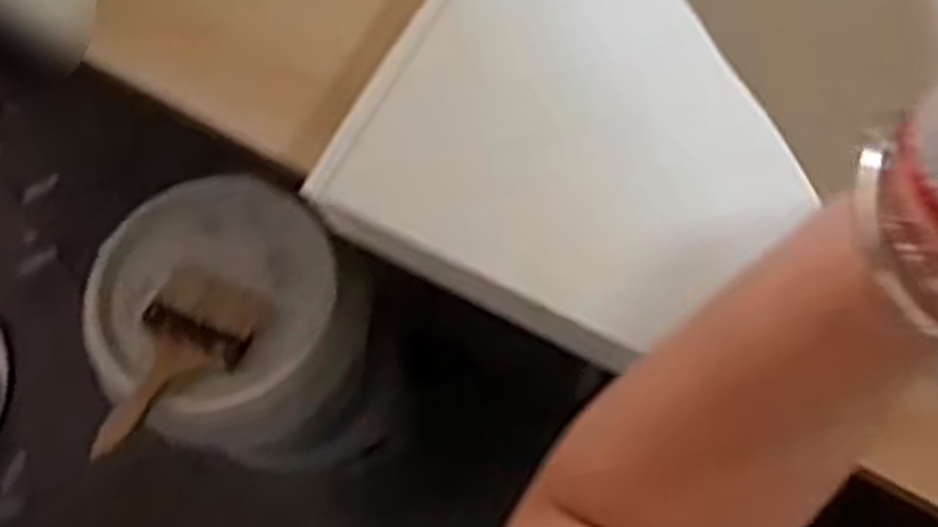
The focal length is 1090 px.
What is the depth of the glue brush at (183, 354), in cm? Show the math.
Edge pixels: (204, 272), (93, 462)
Actual span across the line of sight ~ 21.1 cm
Span in pixels = sqrt((204 - 93)**2 + (462 - 272)**2) = 220 px
Depth = focal length * actual span / span in pixels = 1090 * 21.1 / 220 = 104.5 cm
